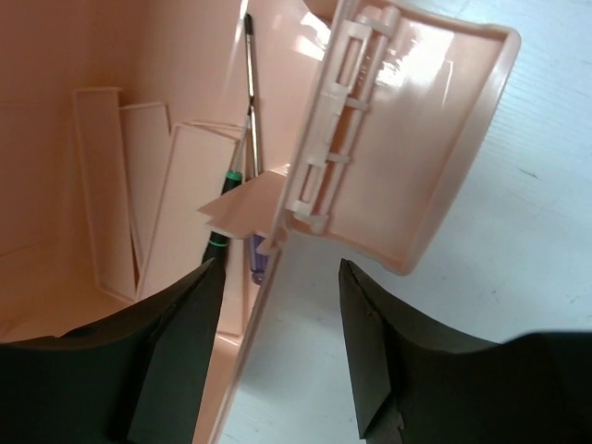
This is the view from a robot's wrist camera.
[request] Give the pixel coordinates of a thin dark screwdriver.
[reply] column 216, row 243
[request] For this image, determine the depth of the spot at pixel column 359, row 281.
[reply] About 11.7 cm.
